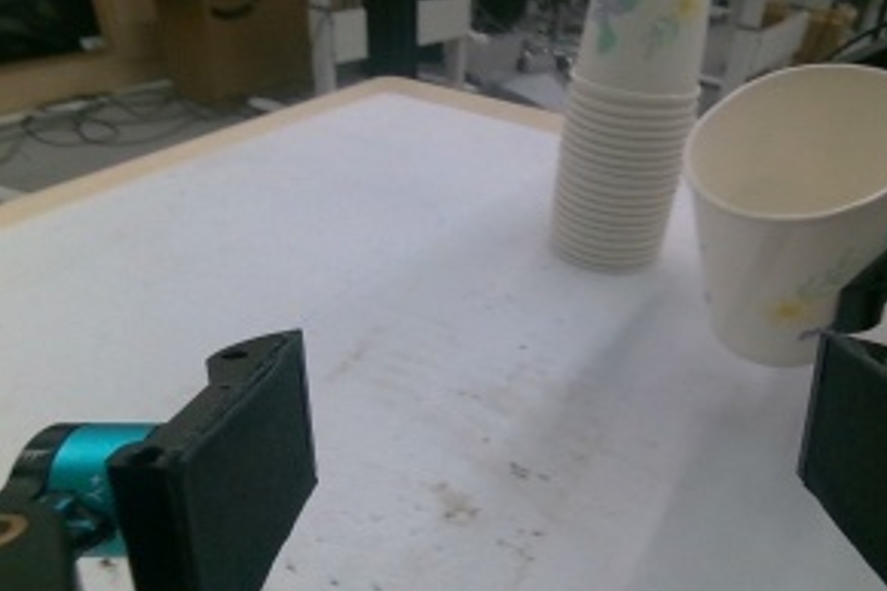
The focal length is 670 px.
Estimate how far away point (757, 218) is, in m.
0.20
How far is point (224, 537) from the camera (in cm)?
7.5
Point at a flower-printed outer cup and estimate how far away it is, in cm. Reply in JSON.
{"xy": [643, 32], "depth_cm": 32.1}
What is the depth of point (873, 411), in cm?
8.9
